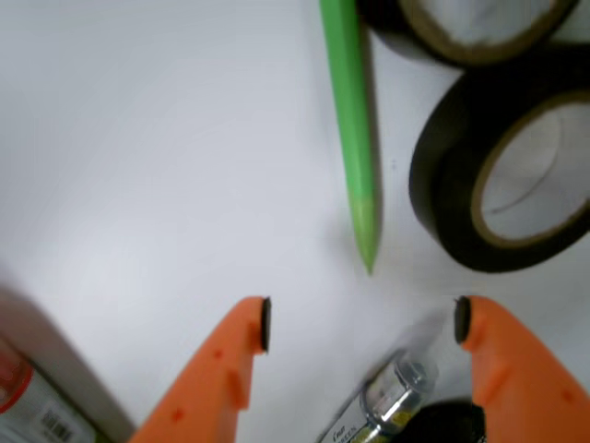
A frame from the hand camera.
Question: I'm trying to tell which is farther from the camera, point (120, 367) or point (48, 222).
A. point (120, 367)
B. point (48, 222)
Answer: A.

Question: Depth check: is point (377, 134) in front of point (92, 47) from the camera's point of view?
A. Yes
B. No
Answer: B.

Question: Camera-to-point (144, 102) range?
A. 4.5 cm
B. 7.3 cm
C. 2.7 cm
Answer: B.

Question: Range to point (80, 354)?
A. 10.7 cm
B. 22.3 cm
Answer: A.

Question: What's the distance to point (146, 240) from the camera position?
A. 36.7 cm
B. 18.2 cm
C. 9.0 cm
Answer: C.

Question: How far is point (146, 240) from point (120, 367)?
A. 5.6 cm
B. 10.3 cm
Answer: A.

